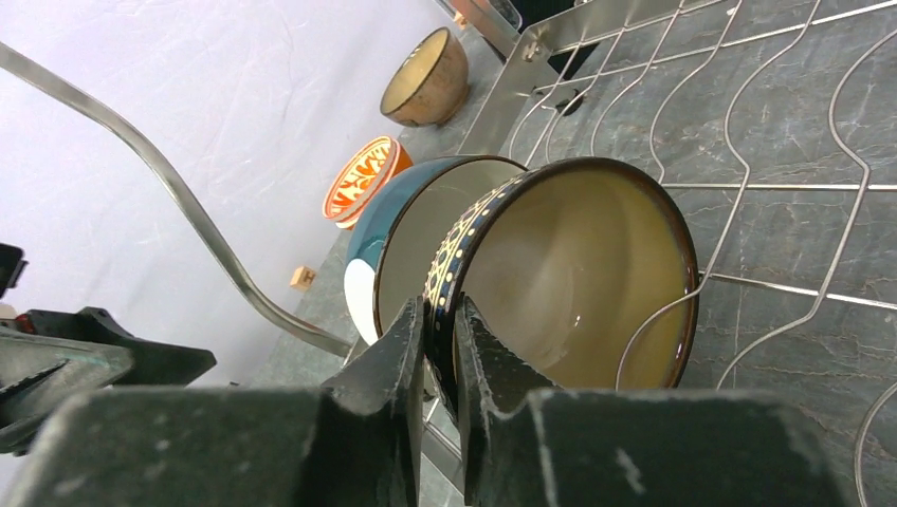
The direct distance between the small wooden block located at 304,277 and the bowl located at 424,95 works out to 331 millimeters.
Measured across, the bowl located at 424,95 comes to 113 millimeters.
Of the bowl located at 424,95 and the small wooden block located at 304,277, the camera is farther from the small wooden block.
